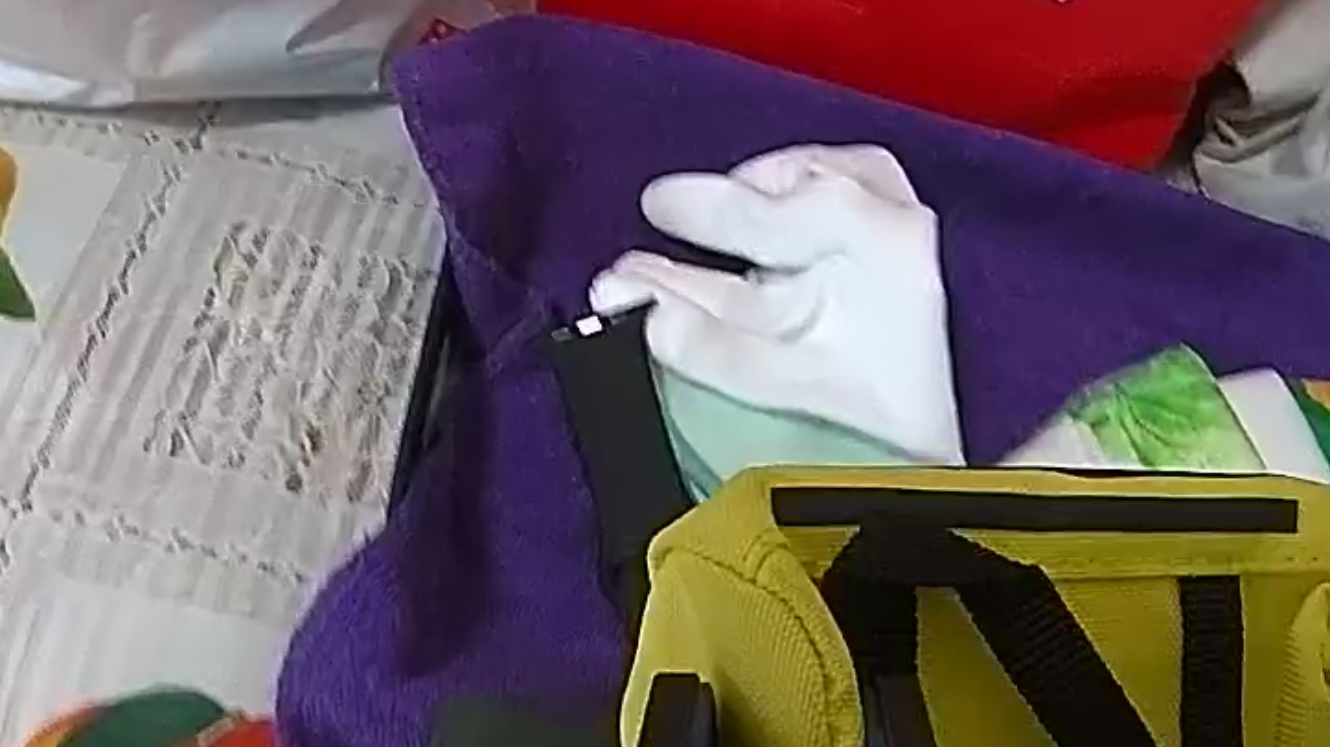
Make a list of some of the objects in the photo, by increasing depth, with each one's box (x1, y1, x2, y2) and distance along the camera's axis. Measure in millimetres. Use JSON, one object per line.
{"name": "white glove", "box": [590, 145, 962, 464], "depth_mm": 274}
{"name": "green snack packet", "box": [1065, 346, 1264, 473], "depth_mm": 289}

